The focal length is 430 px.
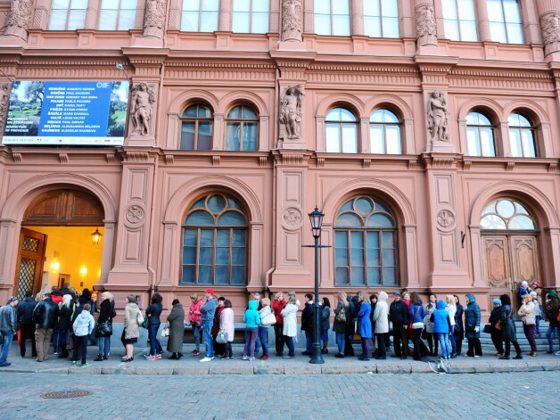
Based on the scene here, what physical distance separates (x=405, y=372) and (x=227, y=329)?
4.66m

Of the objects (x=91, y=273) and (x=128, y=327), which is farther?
(x=91, y=273)

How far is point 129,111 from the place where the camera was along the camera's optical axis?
16.1m

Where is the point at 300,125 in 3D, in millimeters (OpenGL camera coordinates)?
(781, 3164, -15937)

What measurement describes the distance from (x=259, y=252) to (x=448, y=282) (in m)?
6.68

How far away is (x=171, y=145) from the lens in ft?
52.7

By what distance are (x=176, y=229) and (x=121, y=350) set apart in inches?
172

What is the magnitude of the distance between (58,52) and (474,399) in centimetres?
1755

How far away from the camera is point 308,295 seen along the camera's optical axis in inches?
502

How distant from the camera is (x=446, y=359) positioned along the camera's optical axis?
11.3 m

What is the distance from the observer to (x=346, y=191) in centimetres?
1586

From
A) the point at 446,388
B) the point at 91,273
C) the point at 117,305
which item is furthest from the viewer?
the point at 91,273

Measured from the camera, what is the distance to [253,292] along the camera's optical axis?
14.8 metres

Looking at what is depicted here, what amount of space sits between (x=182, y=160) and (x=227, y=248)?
367 cm

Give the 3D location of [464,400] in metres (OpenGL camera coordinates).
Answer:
(3.27, -3.39, -7.57)

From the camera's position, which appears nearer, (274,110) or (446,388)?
(446,388)

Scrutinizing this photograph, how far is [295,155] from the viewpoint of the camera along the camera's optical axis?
15.5 meters

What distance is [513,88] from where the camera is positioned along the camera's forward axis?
17126mm

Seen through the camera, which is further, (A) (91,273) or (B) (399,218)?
(A) (91,273)

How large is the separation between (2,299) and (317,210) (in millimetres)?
11331

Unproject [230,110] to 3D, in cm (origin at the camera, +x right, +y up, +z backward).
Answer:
(-195, 393, -1681)

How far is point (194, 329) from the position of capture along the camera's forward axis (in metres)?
12.3

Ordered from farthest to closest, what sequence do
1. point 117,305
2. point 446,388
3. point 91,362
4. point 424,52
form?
point 424,52 → point 117,305 → point 91,362 → point 446,388
